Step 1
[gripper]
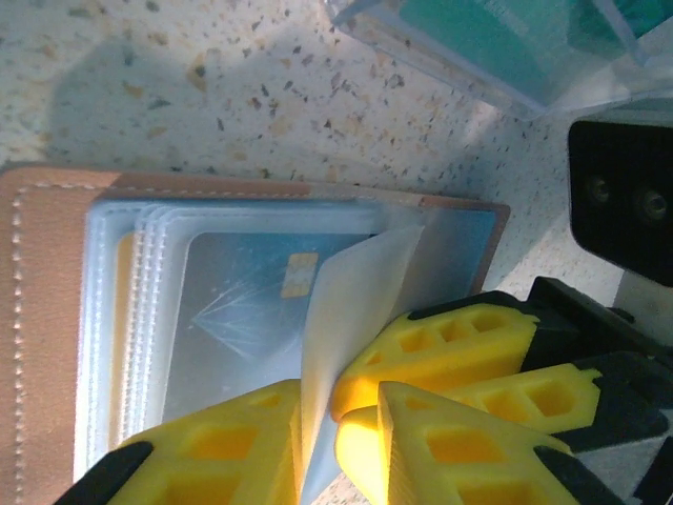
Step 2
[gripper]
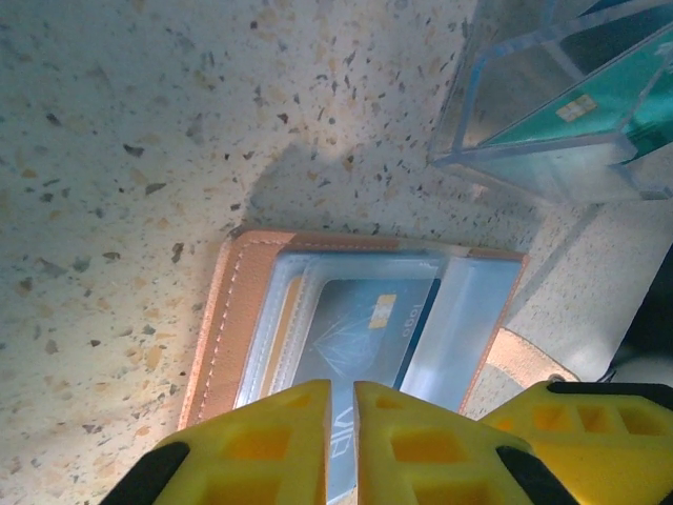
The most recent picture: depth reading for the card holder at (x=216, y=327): 3.5 inches
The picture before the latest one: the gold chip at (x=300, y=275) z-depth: 3.6 inches
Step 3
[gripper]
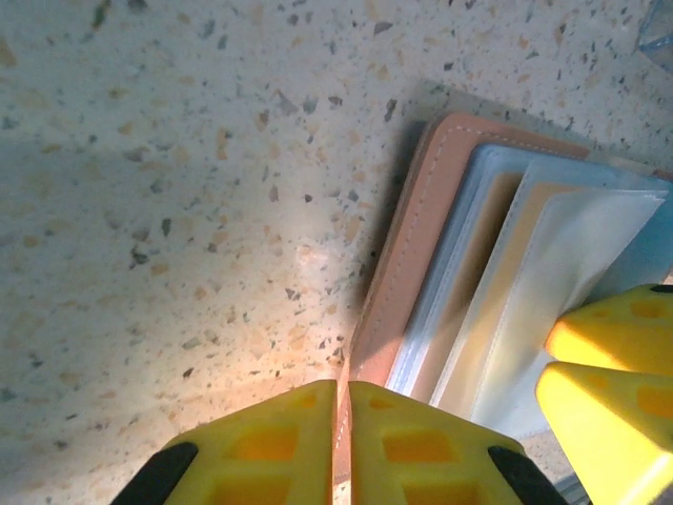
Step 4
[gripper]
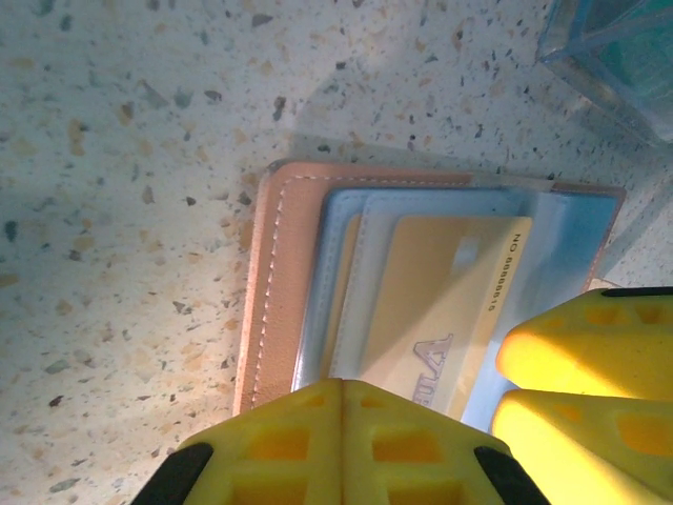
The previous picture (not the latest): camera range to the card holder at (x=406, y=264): 3.7 inches
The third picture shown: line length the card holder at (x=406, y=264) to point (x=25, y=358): 2.9 inches
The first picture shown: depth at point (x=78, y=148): 2.6 inches
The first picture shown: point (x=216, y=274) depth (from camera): 3.1 inches
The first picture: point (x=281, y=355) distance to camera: 3.8 inches
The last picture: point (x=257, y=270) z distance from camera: 3.2 inches
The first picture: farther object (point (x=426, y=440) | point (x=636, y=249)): point (x=636, y=249)
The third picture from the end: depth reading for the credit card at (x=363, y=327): 4.5 inches
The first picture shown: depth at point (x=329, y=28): 3.5 inches
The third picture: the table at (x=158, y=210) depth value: 2.6 inches
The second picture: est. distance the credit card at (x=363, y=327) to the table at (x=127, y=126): 3.0 inches
